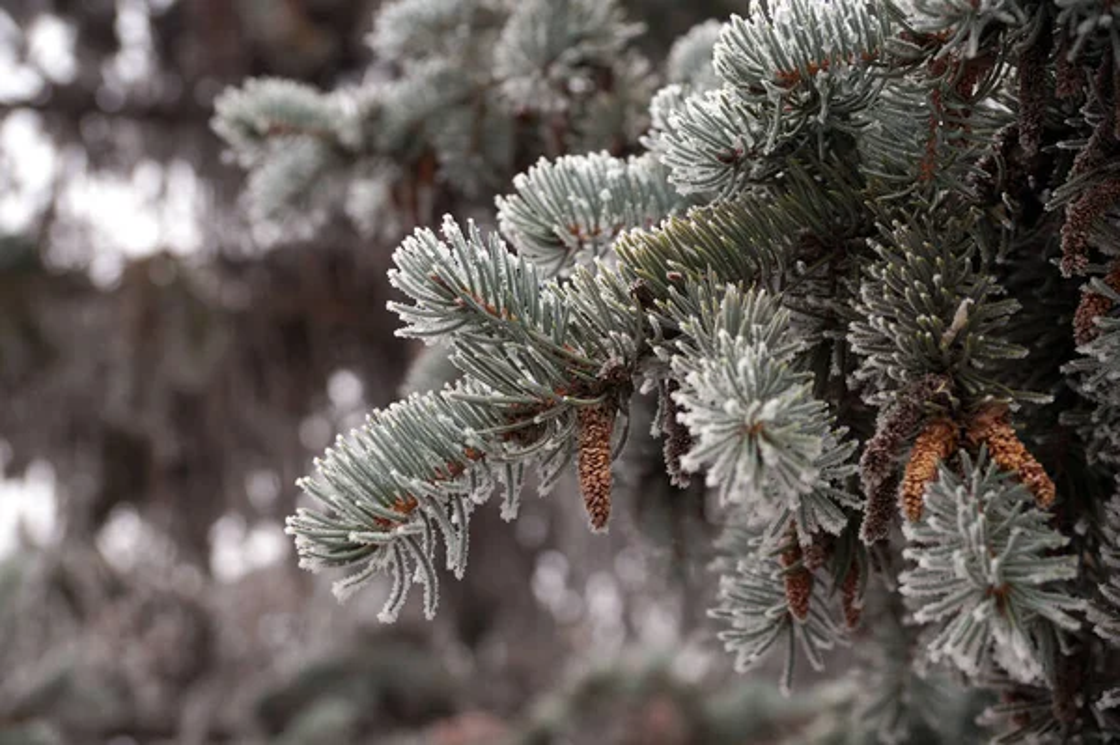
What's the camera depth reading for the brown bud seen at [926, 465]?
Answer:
37.3 cm.
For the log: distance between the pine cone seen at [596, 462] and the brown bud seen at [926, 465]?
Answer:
7.9 cm.
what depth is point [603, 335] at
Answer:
41.0 cm.
